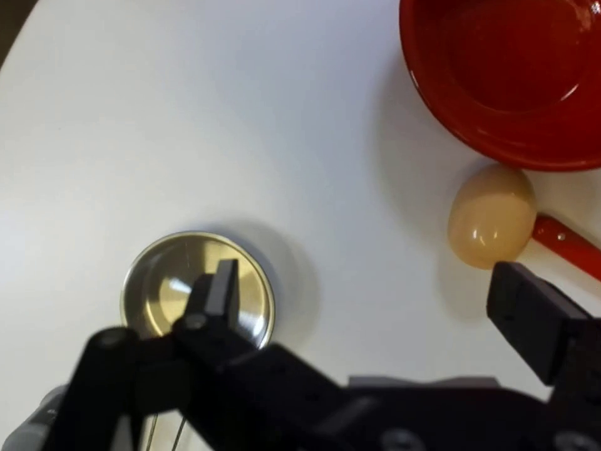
What distance is there between the pan near <150, 282> and the spot at pixel <218, 248>?

5.1 cm.

Which of the spot at pixel <573, 392> and the pan near <150, 282> is at the greater distance from the camera?

The pan near <150, 282>.

Depth reading at the spot at pixel <107, 297>?

31.7 cm.

Compute the depth of the spot at pixel <372, 70> in camera coordinates.

29.3 cm.

From the viewpoint of this shot, is the spot at pixel <218, 248> under 70 cm away?

Yes.

what depth is the spot at pixel <571, 185> at

27.9 cm.

depth of the spot at pixel <154, 140>

30.5 cm.

Where along the depth axis is the spot at pixel <509, 363>, counting from the camera?

30.5 cm.

